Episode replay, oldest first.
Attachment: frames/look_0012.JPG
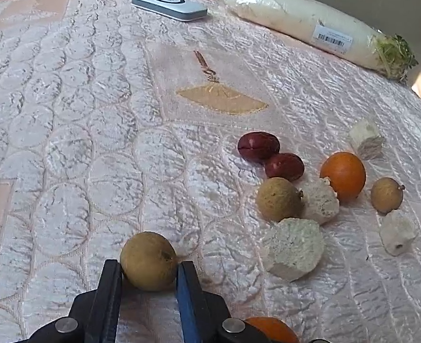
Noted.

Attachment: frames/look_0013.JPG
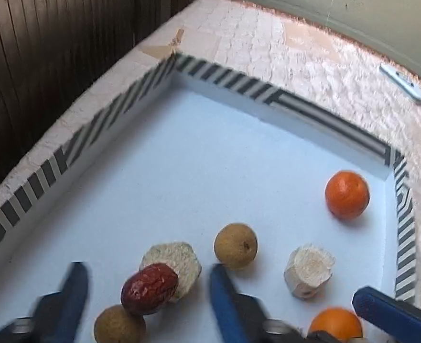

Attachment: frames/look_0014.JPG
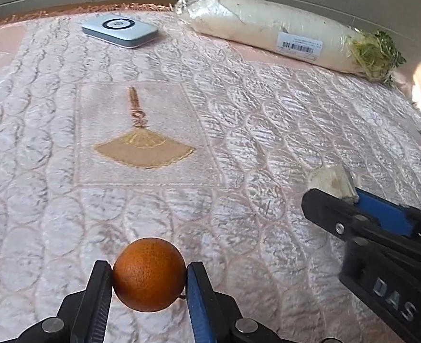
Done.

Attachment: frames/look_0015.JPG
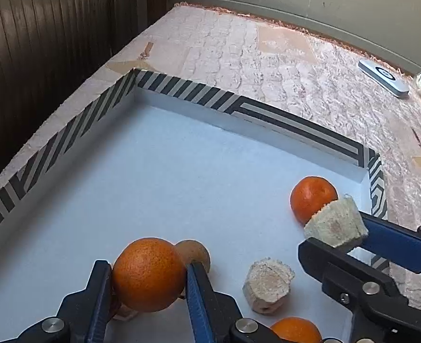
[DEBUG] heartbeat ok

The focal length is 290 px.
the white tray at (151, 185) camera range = 20 centimeters
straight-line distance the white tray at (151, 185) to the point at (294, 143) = 12 centimeters
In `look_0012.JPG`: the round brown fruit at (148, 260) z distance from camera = 11 centimeters
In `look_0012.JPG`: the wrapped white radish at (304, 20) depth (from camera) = 36 centimeters
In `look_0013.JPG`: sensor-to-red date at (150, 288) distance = 11 centimeters
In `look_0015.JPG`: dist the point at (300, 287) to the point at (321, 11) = 75 centimeters
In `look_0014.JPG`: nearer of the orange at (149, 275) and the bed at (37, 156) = the orange
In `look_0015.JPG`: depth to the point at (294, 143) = 24 centimeters
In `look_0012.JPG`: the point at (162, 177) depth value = 16 centimeters
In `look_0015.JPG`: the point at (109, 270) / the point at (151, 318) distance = 5 centimeters
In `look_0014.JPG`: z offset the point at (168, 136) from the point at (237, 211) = 4 centimeters
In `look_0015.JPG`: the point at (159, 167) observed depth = 21 centimeters
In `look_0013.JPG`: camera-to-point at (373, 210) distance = 22 centimeters
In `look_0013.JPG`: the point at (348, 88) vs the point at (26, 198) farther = the point at (348, 88)
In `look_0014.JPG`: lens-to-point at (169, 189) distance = 20 centimeters
